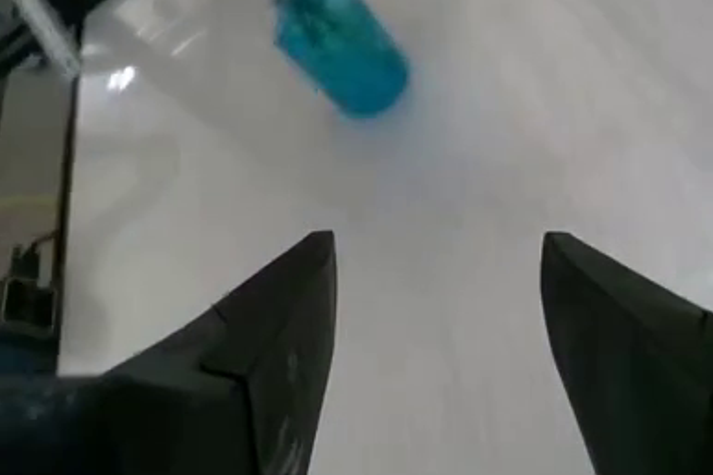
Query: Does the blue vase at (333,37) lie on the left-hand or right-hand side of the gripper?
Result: left
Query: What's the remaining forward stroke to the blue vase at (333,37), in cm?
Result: 29.2 cm
